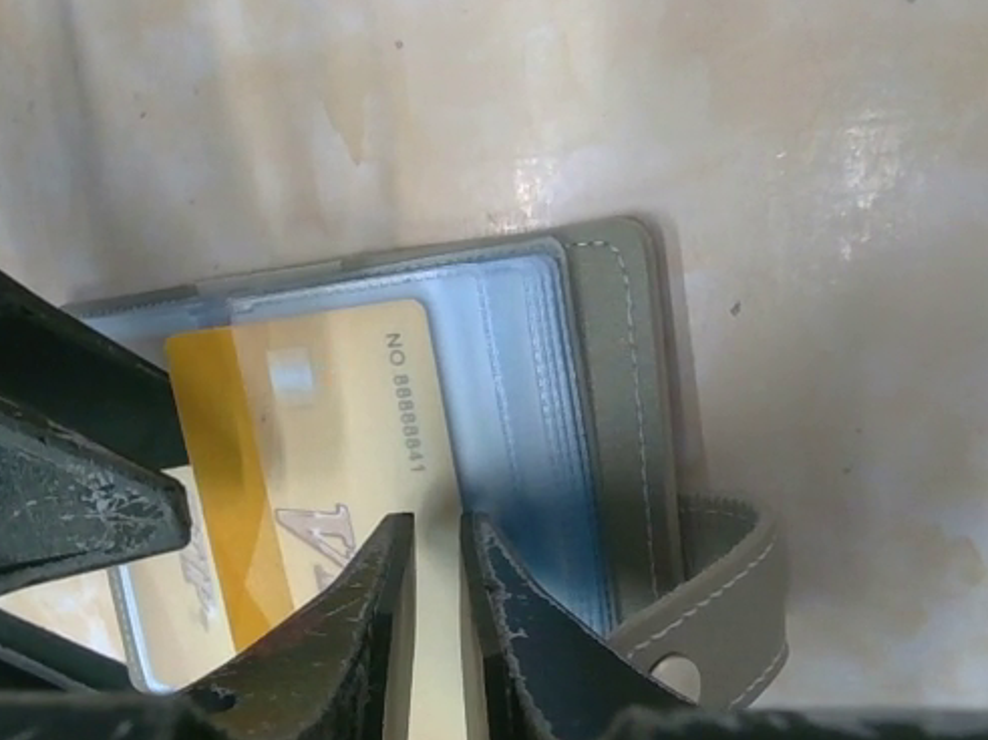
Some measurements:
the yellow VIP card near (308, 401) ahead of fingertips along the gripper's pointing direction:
2.1 centimetres.
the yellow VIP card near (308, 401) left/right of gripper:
Left.
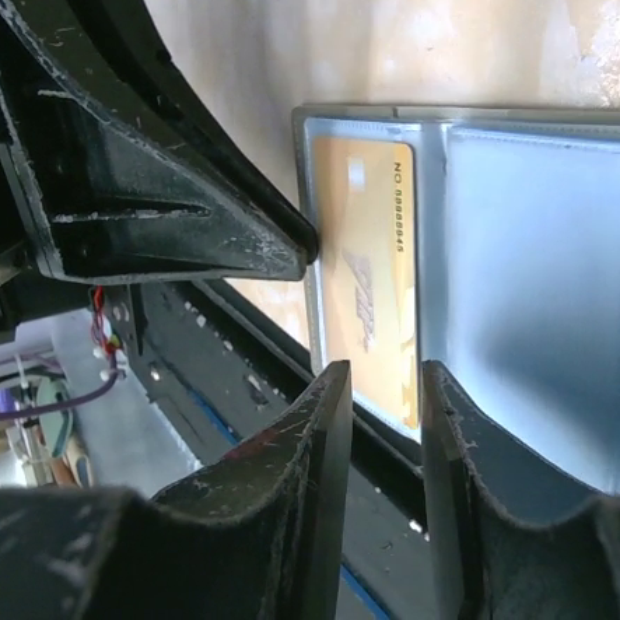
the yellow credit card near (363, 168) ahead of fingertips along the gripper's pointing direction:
6.0 centimetres.
